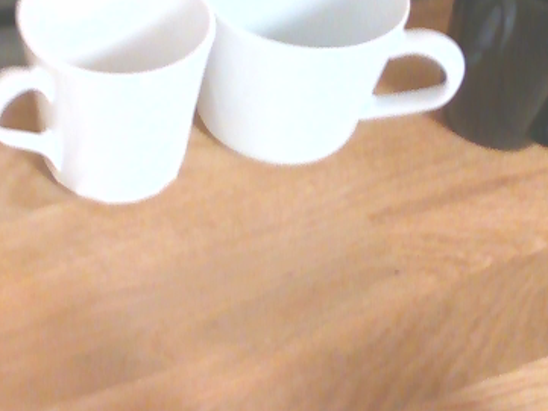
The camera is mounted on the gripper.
Which one is more distant from the lens: the spot at (x=445, y=23) or the spot at (x=339, y=223)? the spot at (x=445, y=23)
Where along the depth axis is the spot at (x=547, y=275), counting from the camera? 432 millimetres
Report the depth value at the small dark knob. not found
At which pixel can you see a black mug, and how far away, in mm? (x=539, y=32), 419 millimetres
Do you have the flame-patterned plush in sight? no
